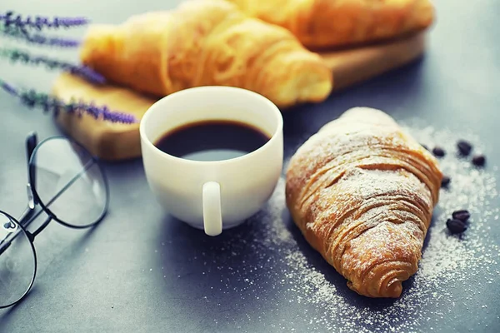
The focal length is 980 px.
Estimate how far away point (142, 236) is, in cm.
55.2
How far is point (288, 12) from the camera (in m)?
0.667
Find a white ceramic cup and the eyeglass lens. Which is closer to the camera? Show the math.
White ceramic cup: at (213, 178), depth: about 50.9 cm
Eyeglass lens: at (69, 182), depth: about 56.9 cm
Depths: 50.9 < 56.9
Answer: white ceramic cup
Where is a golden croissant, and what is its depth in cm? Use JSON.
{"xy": [364, 199], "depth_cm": 50.9}
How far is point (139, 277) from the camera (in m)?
0.524
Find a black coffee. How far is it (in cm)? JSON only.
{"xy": [212, 141], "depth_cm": 55.4}
